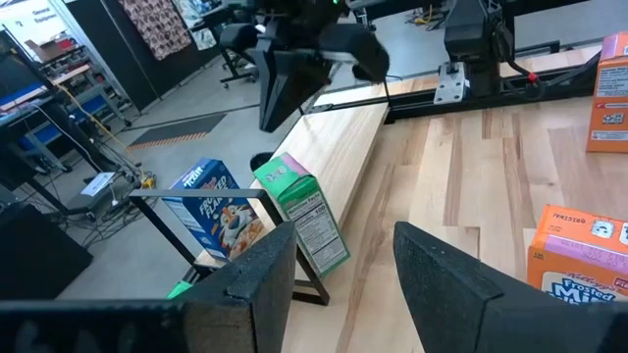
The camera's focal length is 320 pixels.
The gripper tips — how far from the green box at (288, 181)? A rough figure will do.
0.19m
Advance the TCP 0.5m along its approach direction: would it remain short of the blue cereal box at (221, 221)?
no
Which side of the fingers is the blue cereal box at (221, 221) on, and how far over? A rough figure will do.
0.13m to the left
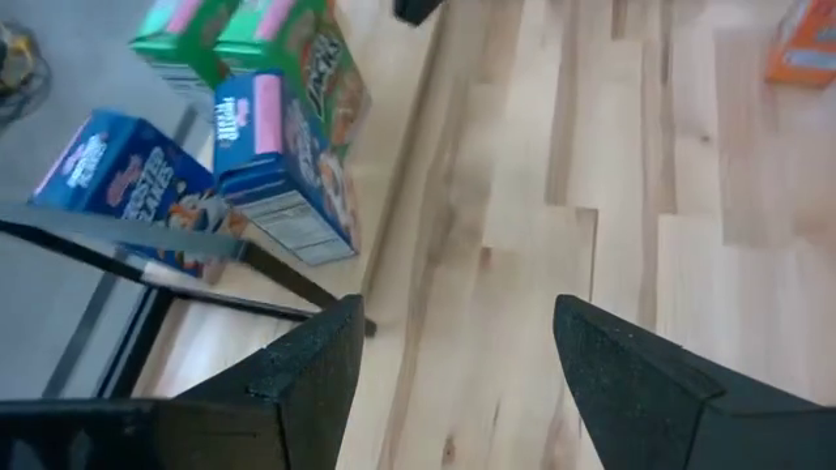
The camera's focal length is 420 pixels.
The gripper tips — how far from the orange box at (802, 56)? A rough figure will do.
0.39m
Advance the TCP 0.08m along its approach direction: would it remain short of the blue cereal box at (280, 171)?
yes
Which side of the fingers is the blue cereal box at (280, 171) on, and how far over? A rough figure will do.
0.08m to the left
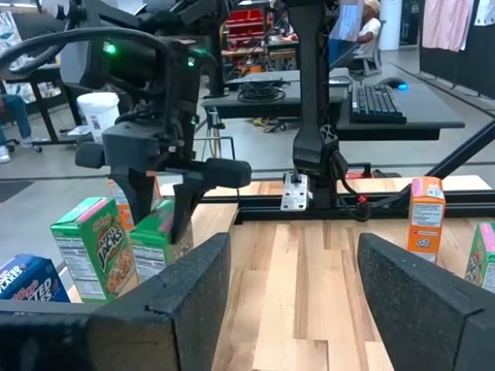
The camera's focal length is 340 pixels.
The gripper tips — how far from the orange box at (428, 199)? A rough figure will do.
0.41m
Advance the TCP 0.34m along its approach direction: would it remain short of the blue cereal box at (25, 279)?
no
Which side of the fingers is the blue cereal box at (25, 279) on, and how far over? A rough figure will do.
0.23m to the left
